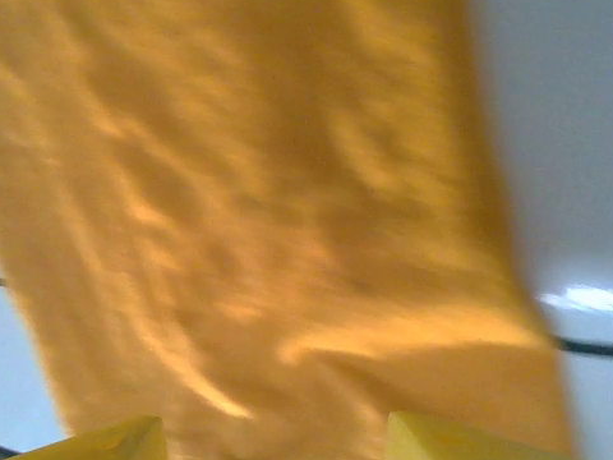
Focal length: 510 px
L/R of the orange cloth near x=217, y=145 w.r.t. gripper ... left
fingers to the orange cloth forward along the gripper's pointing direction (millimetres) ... 75
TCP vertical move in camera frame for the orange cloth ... up
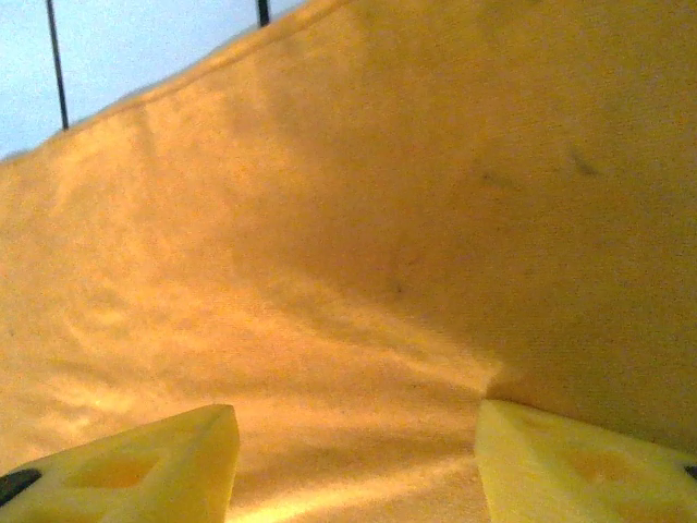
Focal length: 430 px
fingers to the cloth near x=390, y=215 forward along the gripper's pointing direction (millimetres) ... 26
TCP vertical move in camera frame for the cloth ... up
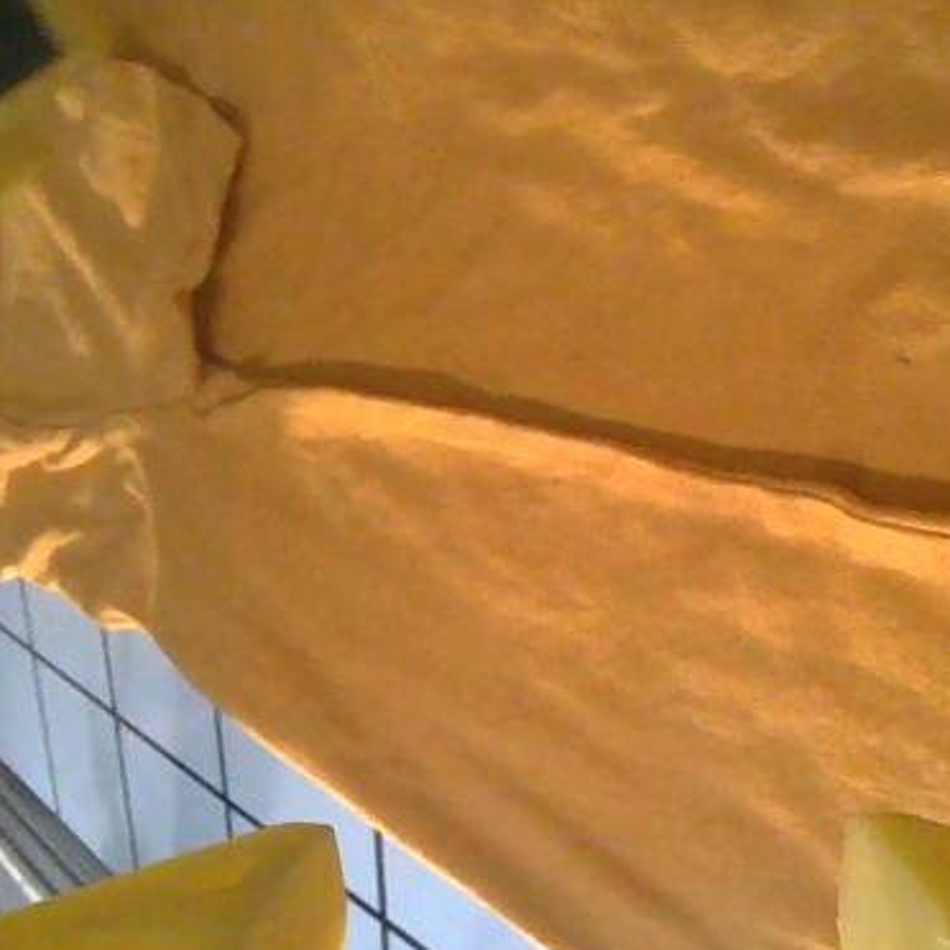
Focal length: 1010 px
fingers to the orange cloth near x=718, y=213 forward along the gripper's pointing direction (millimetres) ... 113
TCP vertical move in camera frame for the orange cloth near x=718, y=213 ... up
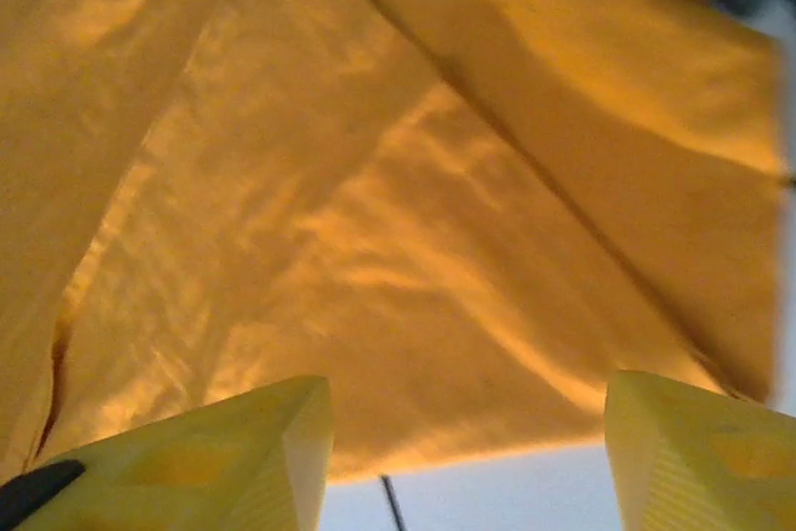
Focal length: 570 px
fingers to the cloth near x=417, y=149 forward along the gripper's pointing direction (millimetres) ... 131
